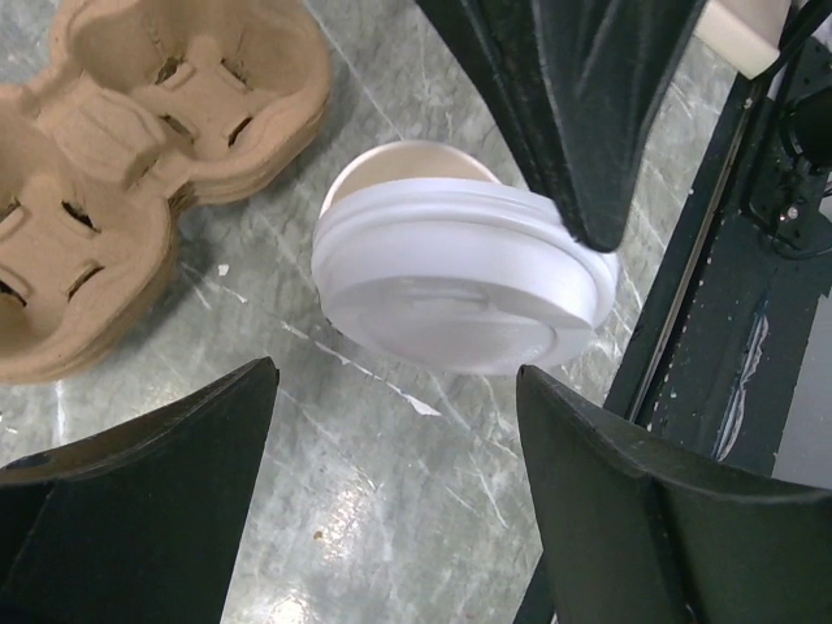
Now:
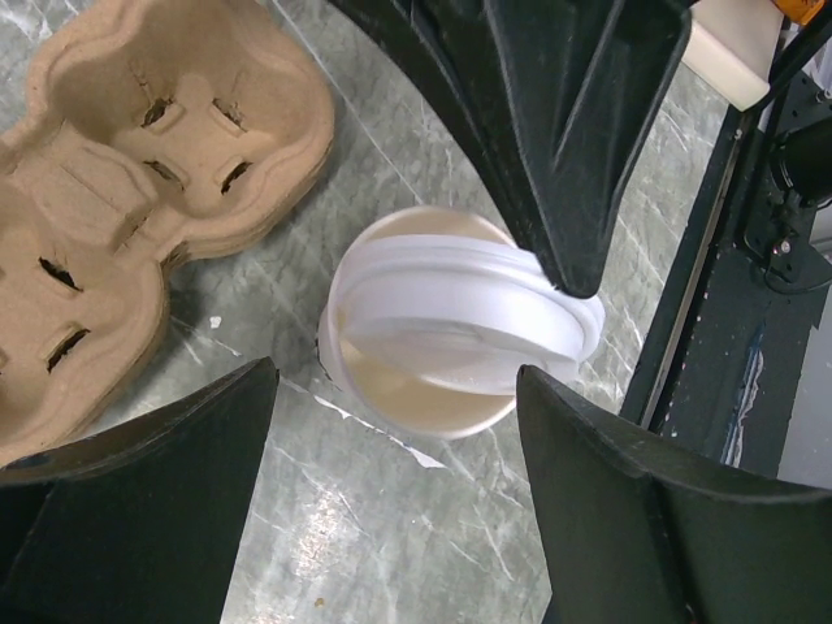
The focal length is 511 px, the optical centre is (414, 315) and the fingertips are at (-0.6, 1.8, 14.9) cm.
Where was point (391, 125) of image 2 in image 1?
[393, 89]
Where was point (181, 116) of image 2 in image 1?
[191, 74]
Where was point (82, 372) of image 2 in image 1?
[96, 294]
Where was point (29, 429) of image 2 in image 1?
[49, 343]
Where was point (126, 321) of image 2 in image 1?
[136, 253]
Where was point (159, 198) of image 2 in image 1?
[167, 142]
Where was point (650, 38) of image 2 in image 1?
out of view
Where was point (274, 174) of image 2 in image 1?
[274, 122]
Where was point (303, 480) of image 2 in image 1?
[304, 420]
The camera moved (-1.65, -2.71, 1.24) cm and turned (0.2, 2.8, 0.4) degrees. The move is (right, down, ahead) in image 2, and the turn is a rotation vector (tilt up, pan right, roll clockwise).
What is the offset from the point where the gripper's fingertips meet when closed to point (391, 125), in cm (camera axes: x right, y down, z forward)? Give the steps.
In image 1: (393, 89)
Lens distortion: small
Without the rotation = (393, 89) rotated by (-0.2, -2.8, -0.4) degrees = (366, 91)
Parallax in y = 91 - 125 = -34 px
Pixels from centre = 91 - 315 = -224 px
Depth = (focal length * move down - pixels from centre * move ahead) / parallax = (511 * (-2.71) - (-224) * 1.24) / (-34) = (-1384.81 - (-277.76)) / (-34) = -1107.05 / (-34) = 32.6 cm
Right of the camera = (x - centre x) * depth / focal length = (391 - 414) * 32.6 / 511 = -1.5 cm
Down from the camera = (y - centre y) * depth / focal length = (125 - 315) * 32.6 / 511 = -12.1 cm
From the fingertips = (right, down, depth) - fingertips = (-1.5, -12.1, 32.6) - (-0.6, 1.8, 14.9) = (-0.9, -13.9, 17.7) cm
Would closing now pinch that exact spot? no
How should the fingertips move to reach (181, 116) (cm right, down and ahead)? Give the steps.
In image 1: (191, 74)
Lens distortion: small
Without the rotation = (191, 74) rotated by (-0.2, -2.8, -0.4) degrees = (159, 72)
Parallax in y = 72 - 116 = -44 px
Pixels from centre = 72 - 315 = -243 px
Depth = (focal length * move down - pixels from centre * move ahead) / parallax = (511 * (-2.71) - (-243) * 1.24) / (-44) = (-1384.81 - (-301.32)) / (-44) = -1083.49 / (-44) = 24.6 cm
Right of the camera ≈ -11.3 cm
Down from the camera ≈ -9.7 cm
From the fingertips = (right, down, depth) - fingertips = (-11.3, -9.7, 24.6) - (-0.6, 1.8, 14.9) = (-10.7, -11.5, 9.7) cm
Would closing now pinch that exact spot? no
